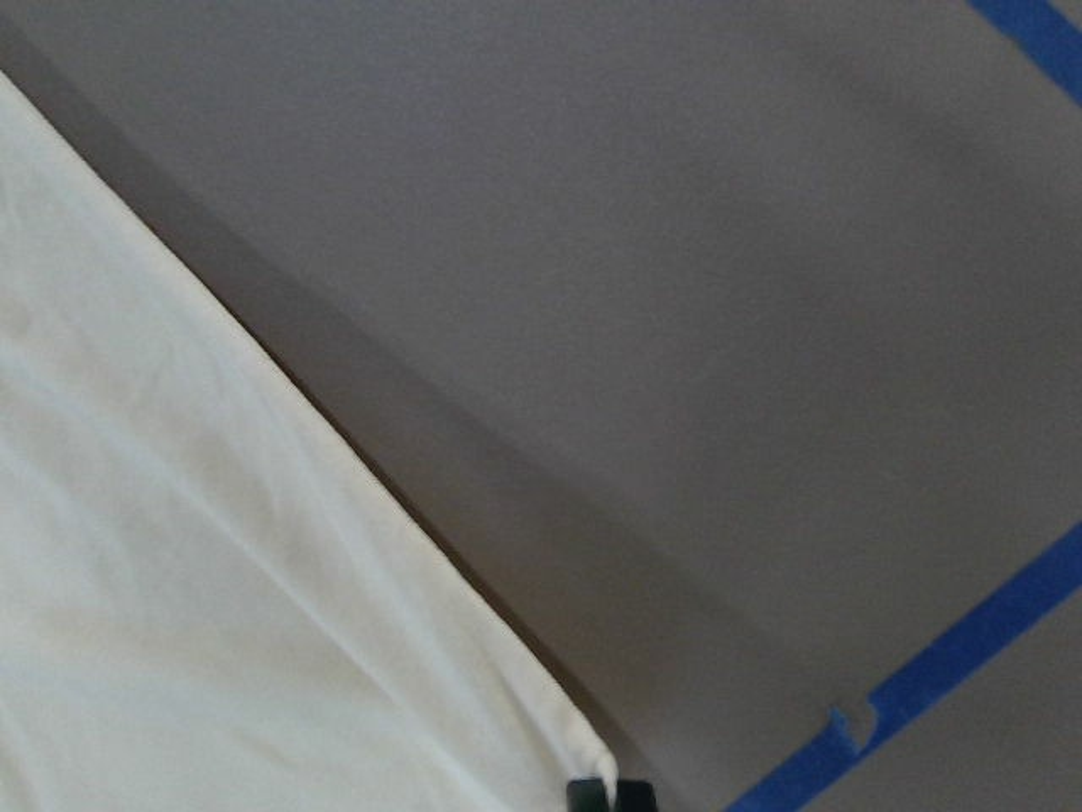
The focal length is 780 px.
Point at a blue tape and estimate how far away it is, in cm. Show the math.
Location: (1050, 576)
Edges: (904, 667), (932, 705)
Size in the image = sqrt((932 - 904)**2 + (705 - 667)**2) = 47 px
Actual size ~ 1.0 cm
Distance from the camera = focal length * actual size / size in the image = 780 * 1.0 / 47 = 16.6 cm
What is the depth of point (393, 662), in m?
0.186
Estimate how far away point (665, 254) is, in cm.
17.7
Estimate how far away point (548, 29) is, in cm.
18.1
